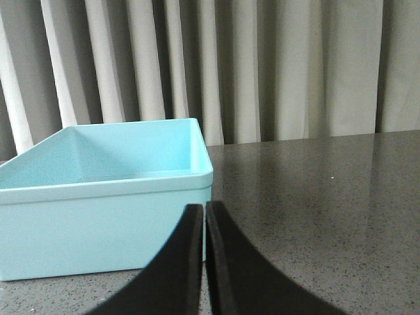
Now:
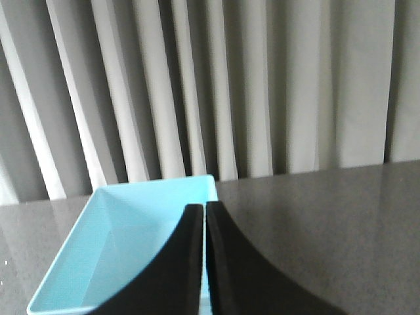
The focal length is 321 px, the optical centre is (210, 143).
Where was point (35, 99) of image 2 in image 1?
[11, 40]
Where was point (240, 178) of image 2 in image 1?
[226, 146]
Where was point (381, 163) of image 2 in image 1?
[373, 132]
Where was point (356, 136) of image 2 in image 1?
[347, 103]
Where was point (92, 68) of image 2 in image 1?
[74, 13]
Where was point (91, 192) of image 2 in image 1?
hidden
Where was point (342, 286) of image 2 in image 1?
[336, 215]
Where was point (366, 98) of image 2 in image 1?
[357, 61]
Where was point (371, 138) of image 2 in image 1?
[362, 106]
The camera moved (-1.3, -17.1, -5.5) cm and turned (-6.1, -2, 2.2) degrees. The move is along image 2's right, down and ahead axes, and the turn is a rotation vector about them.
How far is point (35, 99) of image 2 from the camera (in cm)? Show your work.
In image 1: (11, 40)
Lens distortion: small
With the camera's turn undone = (11, 40) rotated by (6.1, 2, -2.2) degrees = (14, 11)
Disparity in y = 11 - 99 = -88 px
Pixels from centre = 11 - 143 = -132 px
Depth = (focal length * move down - pixels from centre * move ahead) / disparity = (321 * (-17.1) - (-132) * (-5.5)) / (-88) = (-5489.1 - 726) / (-88) = -6215.1 / (-88) = 70.6 cm
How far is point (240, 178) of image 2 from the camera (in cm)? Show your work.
In image 1: (226, 146)
Lens distortion: small
With the camera's turn undone = (226, 146) rotated by (6.1, 2, -2.2) degrees = (237, 111)
Disparity in y = 111 - 178 = -67 px
Pixels from centre = 111 - 143 = -32 px
Depth = (focal length * move down - pixels from centre * move ahead) / disparity = (321 * (-17.1) - (-32) * (-5.5)) / (-67) = (-5489.1 - 176) / (-67) = -5665.1 / (-67) = 84.6 cm
